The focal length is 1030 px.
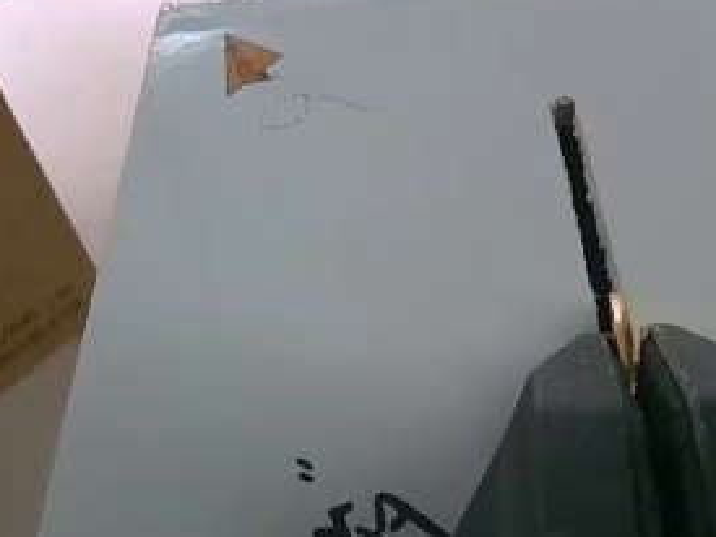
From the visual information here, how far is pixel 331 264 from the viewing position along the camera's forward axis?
0.131m

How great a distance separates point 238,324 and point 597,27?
0.244ft

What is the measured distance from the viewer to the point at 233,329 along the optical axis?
0.125 m

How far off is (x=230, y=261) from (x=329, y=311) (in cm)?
1.6

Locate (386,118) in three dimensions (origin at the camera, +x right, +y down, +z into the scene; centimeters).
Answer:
(0.4, -2.1, 14.9)

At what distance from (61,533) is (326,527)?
1.03 inches

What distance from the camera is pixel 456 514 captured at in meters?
0.101

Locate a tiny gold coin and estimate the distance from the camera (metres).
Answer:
(618,311), 0.115 metres

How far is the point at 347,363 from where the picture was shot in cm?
11.9

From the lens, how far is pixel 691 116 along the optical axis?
5.48 inches

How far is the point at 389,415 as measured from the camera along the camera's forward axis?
11.3cm

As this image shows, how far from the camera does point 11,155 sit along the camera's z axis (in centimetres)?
25.8

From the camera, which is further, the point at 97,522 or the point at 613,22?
the point at 613,22

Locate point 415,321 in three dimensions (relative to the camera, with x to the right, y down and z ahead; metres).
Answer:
(0.007, 0.006, 0.122)

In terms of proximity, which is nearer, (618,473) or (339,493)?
(618,473)

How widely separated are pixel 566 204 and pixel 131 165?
6.0 cm

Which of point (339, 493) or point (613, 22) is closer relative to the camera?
point (339, 493)

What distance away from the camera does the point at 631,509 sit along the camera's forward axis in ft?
0.215
